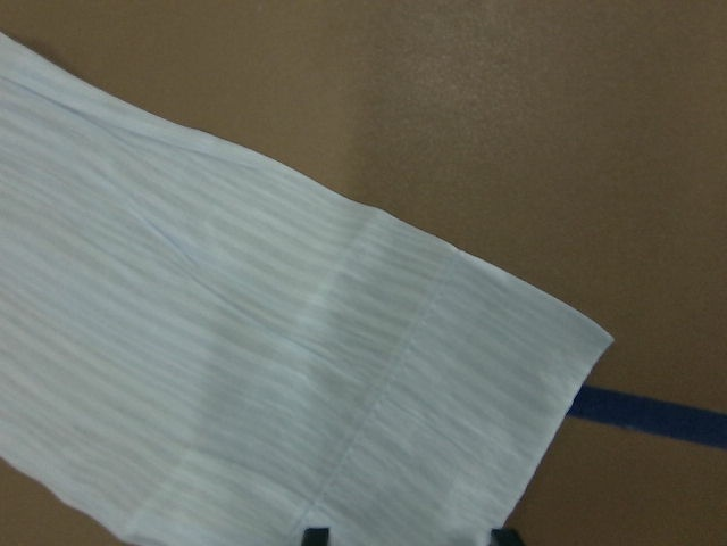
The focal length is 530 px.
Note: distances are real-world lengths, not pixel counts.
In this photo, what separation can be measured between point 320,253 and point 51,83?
0.349ft

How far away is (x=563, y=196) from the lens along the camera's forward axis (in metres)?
0.160

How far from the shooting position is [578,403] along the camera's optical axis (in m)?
0.155

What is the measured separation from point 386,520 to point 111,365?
0.319 feet

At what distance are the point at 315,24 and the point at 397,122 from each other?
0.042 metres

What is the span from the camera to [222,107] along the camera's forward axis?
16.9 centimetres

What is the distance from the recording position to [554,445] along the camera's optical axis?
0.155 metres

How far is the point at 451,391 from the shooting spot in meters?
0.159

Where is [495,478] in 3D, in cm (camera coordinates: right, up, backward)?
(3.9, -6.2, -15.7)

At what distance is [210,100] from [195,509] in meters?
0.128

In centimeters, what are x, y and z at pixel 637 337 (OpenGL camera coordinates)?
(8.1, -2.0, -15.6)

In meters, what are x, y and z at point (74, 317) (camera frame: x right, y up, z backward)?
(-0.092, -0.015, -0.166)

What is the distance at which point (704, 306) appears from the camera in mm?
155

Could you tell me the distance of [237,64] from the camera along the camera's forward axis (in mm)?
170

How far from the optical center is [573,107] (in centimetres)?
16.3

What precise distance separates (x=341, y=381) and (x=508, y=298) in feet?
0.187

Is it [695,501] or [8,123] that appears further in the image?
[8,123]

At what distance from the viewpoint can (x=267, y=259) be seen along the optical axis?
0.539ft

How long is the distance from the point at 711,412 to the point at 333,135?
140 millimetres
